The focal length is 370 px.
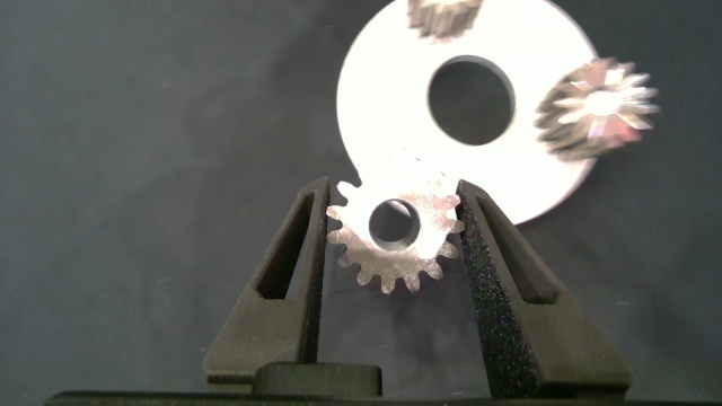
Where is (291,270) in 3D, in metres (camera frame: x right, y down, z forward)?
(-0.018, 0.017, 0.095)

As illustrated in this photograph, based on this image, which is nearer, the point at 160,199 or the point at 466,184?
the point at 466,184

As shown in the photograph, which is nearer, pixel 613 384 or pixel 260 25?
pixel 613 384

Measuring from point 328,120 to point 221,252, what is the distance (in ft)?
0.304

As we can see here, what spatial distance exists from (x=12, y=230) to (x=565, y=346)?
0.263 m

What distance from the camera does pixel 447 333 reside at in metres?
0.192

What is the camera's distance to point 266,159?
0.202m

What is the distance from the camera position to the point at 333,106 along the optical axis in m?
0.206

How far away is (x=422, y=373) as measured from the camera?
190 mm

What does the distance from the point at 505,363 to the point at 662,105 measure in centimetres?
20.7

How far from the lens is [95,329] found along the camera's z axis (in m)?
0.192

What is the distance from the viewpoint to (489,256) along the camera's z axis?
89 millimetres

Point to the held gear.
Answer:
[393,237]

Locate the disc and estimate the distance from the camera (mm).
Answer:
(384, 79), 202 mm

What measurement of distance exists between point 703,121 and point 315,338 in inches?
9.74

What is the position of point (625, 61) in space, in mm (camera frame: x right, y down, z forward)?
(151, -81, 207)

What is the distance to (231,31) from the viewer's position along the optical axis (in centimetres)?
21.2

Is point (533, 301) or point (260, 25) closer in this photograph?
point (533, 301)

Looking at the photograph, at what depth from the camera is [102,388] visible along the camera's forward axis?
0.617ft
